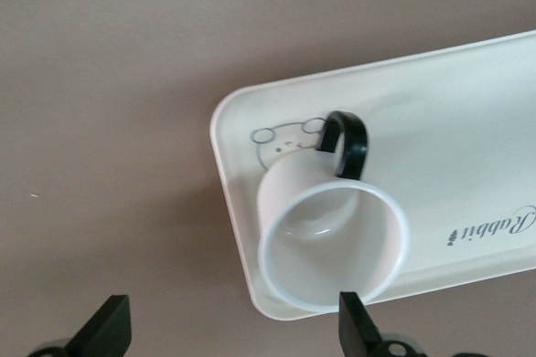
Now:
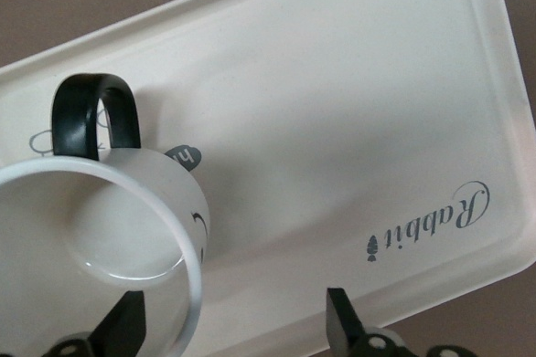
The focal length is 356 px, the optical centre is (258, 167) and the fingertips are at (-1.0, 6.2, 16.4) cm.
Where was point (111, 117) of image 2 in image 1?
[328, 133]
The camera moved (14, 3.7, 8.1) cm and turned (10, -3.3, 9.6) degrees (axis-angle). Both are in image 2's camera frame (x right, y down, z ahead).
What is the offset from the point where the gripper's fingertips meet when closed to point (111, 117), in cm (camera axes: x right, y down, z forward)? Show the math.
Match in image 1: (328, 133)
Lens distortion: small
Corrected for the turn = (328, 133) rotated by (-10, 3.3, -9.6) degrees = (348, 182)
Disparity in x = 348 - 111 = 237 px
Pixels from centre = 348 - 258 = 90 px
Depth = (focal length × move right - pixels from centre × move ahead) / disparity = (356 × 14 - 90 × 8.1) / 237 = (4984 - 729) / 237 = 4255 / 237 = 18.0 cm
Right of the camera = (x - centre x) × depth / focal length = (111 - 258) × 18.0 / 356 = -7.4 cm
Down from the camera = (y - centre y) × depth / focal length = (117 - 167) × 18.0 / 356 = -2.5 cm
From the fingertips = (right, down, depth) - fingertips = (-7.4, -2.5, 18.0) - (-1.0, 6.2, 16.4) = (-6.4, -8.7, 1.6) cm
If I closed now, would that point be between the fingertips? no
